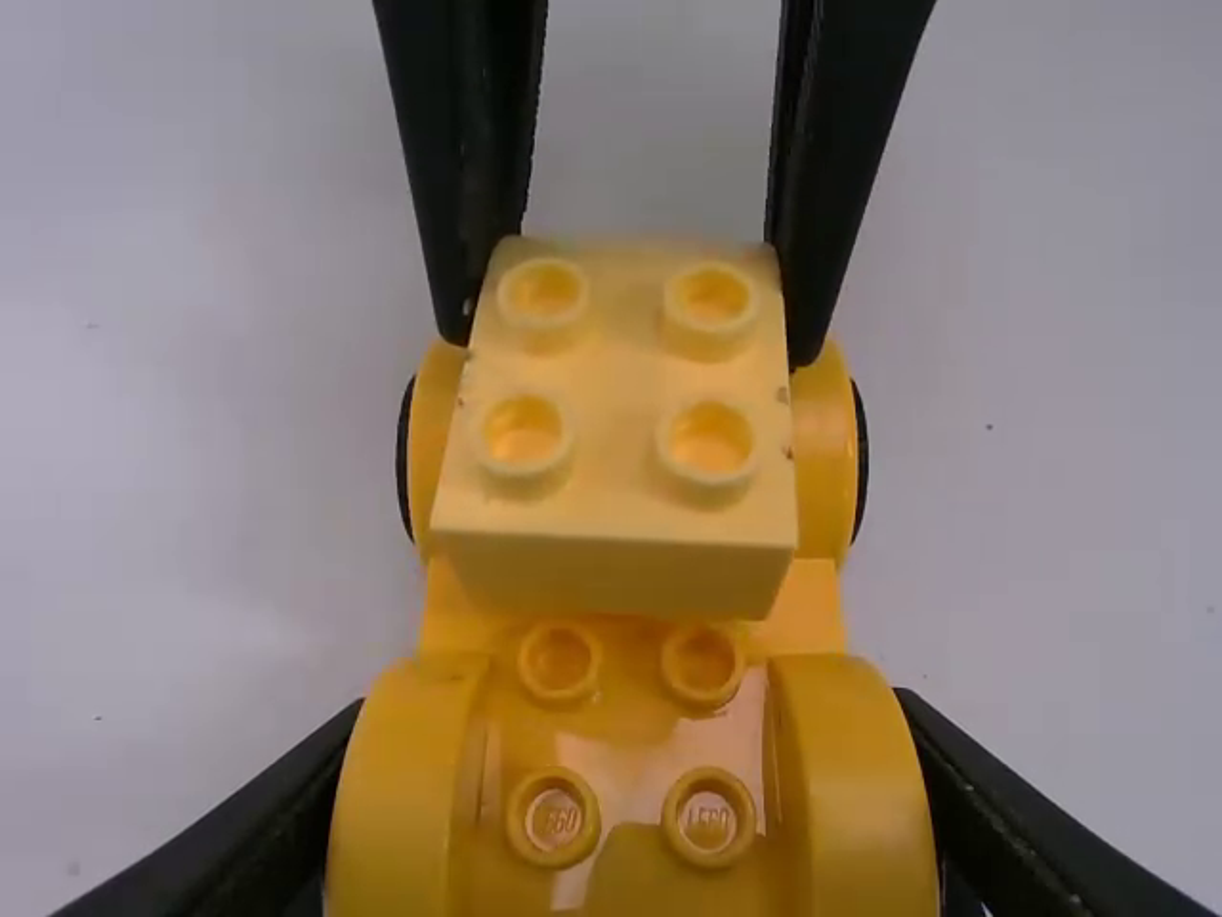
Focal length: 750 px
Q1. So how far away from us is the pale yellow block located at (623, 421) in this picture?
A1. 7.0 cm

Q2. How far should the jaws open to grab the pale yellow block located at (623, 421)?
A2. 3.2 cm

